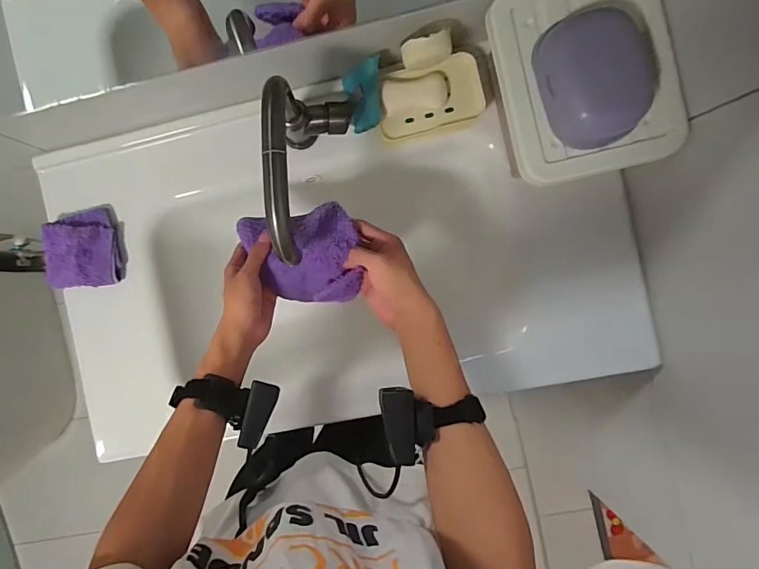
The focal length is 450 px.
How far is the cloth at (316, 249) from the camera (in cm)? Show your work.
Opposite edges: (237, 235), (359, 235)
Physical span ≈ 14.8 cm
Span in pixels = 359 - 237 = 122 px
Depth = focal length * physical span / span in pixels = 450 * 14.8 / 122 = 54.6 cm
